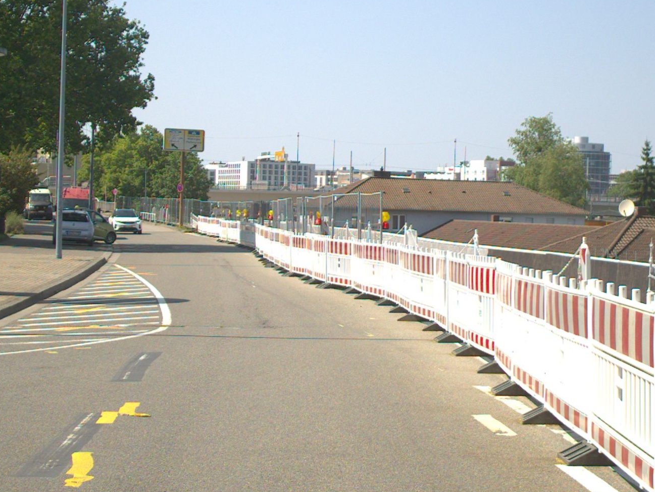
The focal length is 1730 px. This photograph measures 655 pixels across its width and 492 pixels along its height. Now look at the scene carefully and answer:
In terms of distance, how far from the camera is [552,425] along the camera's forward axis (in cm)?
1247

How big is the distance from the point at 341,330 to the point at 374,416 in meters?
10.2

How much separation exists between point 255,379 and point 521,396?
8.79 feet

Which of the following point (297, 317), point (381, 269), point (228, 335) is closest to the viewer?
point (228, 335)

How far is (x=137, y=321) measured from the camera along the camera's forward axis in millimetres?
24799

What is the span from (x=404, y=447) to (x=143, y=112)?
198 feet

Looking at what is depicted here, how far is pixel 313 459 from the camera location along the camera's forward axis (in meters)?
10.7

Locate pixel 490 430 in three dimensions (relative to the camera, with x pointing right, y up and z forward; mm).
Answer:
(1166, -1304, 12349)

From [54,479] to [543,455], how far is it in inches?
122

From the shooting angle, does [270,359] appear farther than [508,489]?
Yes

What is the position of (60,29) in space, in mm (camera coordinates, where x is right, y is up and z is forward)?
(-10440, 8381, 67676)

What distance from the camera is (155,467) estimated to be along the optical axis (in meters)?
10.3

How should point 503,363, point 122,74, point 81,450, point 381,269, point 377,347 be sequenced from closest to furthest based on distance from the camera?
point 81,450, point 503,363, point 377,347, point 381,269, point 122,74

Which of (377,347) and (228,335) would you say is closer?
(377,347)

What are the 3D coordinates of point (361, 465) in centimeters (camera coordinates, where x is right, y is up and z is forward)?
(20, -132, 1049)

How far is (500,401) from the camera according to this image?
14.3 meters

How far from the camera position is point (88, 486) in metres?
9.74

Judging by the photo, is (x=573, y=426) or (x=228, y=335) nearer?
(x=573, y=426)

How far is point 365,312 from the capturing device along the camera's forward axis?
27.5 m

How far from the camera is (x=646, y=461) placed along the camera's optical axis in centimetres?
895

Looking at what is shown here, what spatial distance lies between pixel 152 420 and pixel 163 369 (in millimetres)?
4267

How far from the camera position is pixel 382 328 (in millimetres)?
23809

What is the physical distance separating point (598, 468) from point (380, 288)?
21517 mm
